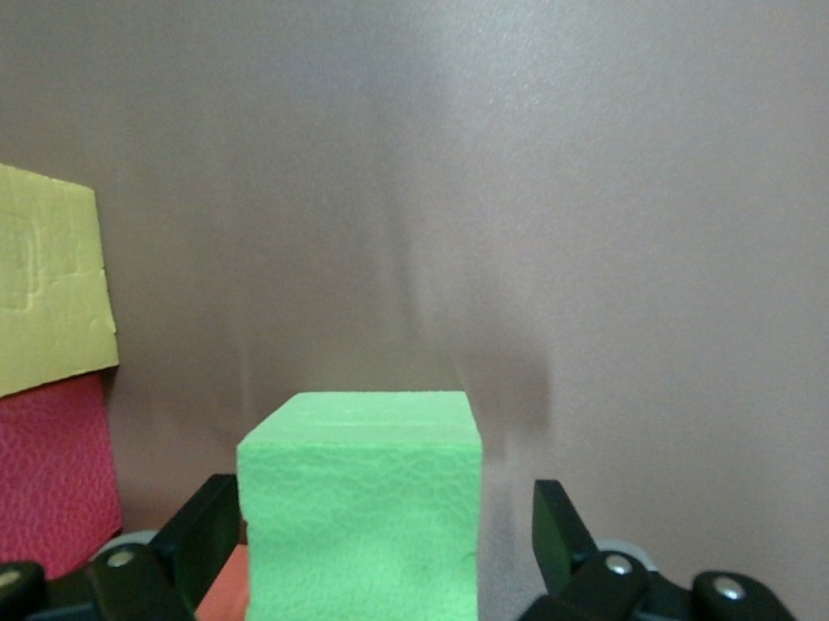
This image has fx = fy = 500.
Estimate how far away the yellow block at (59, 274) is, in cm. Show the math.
True size ~ 6.3 cm
Opposite edges: (59, 180), (59, 379)
Size in pixels = 379 - 180 = 199 px
Distance from the camera = focal length * true size / size in pixels = 500 * 6.3 / 199 = 15.8 cm
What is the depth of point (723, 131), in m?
0.169
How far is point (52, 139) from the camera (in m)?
0.172
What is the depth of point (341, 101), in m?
0.170
